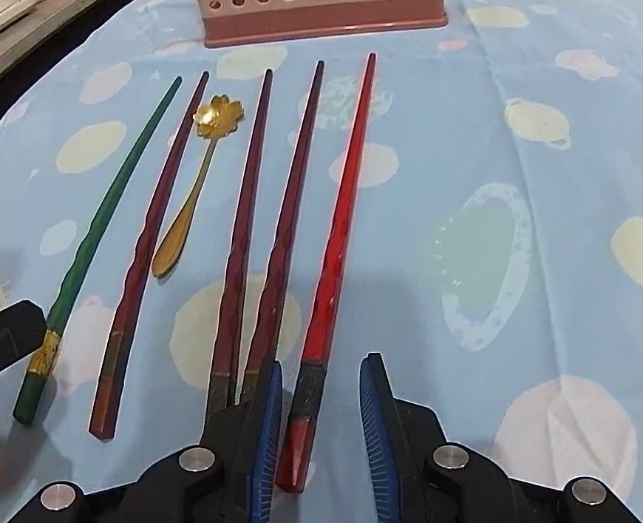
Of the two, the bright red chopstick at (336, 234) and the point at (275, 354), the one nearest the camera is the point at (275, 354).
Measured from the camera, the closer of the point at (305, 268) and the point at (419, 369) is the point at (419, 369).
Taking the point at (145, 502) as the reference, the point at (443, 196) is farther away by 113 mm.
The distance from the camera to the point at (400, 225) is 171 mm.
Along the camera's viewing axis, the point at (525, 228) is 159 mm out.
Measured point to point, the bright red chopstick at (336, 234) and the point at (275, 354) are 52 mm apart.
The point at (145, 502) lies at a distance from the point at (443, 196) of about 152 mm.
